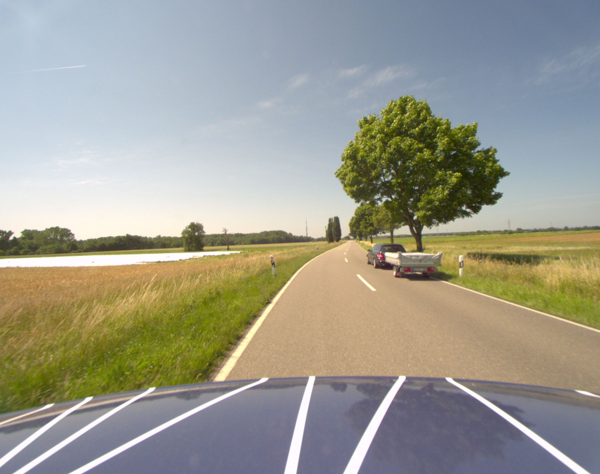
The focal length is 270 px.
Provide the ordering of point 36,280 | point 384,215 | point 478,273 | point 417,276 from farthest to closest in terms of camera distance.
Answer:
point 384,215 > point 36,280 > point 478,273 > point 417,276

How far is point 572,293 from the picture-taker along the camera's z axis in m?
6.66

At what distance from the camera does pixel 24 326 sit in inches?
267

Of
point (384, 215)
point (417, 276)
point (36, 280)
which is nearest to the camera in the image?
point (417, 276)

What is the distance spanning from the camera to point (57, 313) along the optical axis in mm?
7792

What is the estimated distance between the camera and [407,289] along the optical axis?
29.2 ft

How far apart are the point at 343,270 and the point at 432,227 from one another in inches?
402

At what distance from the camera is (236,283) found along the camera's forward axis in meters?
11.2

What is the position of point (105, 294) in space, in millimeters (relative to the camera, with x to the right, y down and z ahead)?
(-8683, 2592, 12394)

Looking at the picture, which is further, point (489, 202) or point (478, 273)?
point (489, 202)

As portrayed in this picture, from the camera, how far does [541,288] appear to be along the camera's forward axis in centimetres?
776

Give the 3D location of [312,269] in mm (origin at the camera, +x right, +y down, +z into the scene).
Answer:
(786, 1935, 15393)

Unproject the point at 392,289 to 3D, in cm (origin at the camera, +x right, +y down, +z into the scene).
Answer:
(320, 180, 895)

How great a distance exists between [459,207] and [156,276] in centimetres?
2084

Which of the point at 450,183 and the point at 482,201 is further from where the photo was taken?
the point at 482,201

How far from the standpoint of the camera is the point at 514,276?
361 inches

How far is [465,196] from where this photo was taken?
16.2 meters

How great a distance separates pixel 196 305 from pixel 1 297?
1385cm

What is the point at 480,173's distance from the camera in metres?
16.8

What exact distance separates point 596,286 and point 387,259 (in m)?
6.95

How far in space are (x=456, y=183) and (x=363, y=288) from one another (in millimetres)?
11113

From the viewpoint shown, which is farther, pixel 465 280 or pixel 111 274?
pixel 111 274

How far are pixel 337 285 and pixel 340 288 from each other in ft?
1.54
